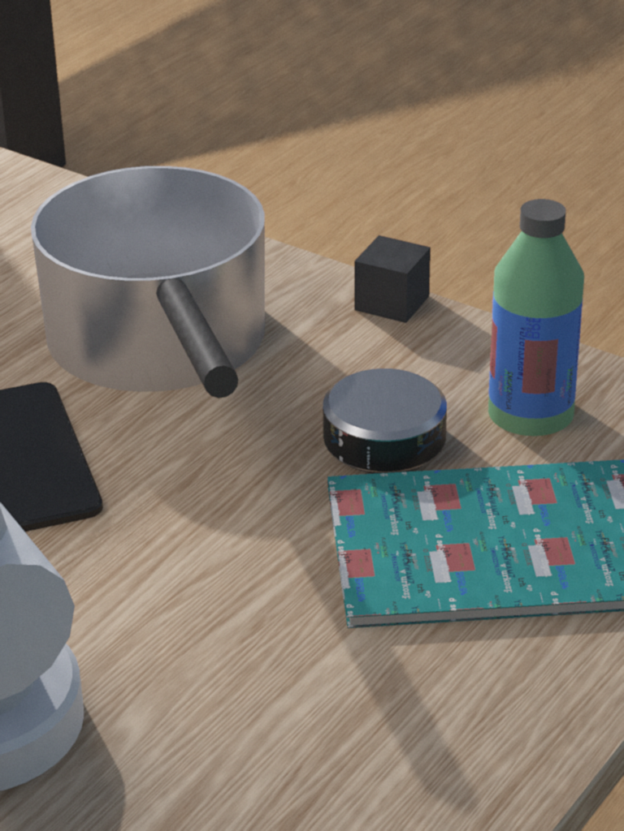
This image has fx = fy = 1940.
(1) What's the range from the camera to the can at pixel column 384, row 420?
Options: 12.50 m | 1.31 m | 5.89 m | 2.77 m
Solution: 1.31 m
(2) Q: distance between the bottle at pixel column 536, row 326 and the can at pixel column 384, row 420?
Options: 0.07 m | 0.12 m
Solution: 0.12 m
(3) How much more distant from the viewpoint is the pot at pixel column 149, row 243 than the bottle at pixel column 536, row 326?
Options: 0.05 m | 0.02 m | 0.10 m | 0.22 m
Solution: 0.22 m
